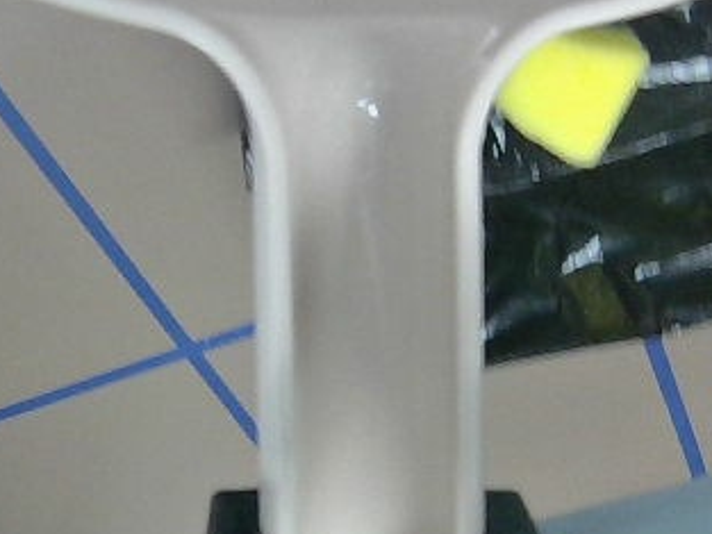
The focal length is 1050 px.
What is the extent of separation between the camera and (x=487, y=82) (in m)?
0.145

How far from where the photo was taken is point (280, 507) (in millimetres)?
135

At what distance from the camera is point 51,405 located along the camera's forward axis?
0.615 metres

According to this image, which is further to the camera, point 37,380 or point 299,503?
point 37,380

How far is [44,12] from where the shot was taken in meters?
0.458

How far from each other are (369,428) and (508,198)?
363 millimetres

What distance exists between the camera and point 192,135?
1.640 ft

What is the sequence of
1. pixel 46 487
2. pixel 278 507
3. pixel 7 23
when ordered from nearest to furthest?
pixel 278 507
pixel 7 23
pixel 46 487

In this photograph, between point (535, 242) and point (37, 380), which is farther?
point (37, 380)

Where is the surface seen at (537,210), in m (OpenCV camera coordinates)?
(0.084, -0.026, 0.495)

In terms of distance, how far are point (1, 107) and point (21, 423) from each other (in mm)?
223

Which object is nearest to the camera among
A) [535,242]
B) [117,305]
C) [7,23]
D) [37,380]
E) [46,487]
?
[7,23]

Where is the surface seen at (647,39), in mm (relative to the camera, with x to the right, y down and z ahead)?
(119, -93, 447)

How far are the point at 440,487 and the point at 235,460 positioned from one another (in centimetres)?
52.6

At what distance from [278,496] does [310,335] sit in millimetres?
22

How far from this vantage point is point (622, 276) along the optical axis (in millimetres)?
523

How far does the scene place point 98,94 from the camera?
0.484 metres

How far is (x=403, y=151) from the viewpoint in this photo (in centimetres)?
14.3

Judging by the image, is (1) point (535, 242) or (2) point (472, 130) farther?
(1) point (535, 242)

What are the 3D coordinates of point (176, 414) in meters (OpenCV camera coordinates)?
(-0.108, 0.089, 0.623)

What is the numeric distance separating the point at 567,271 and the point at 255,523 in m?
0.403

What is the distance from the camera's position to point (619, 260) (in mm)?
516

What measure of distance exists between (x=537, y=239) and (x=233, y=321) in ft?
0.566
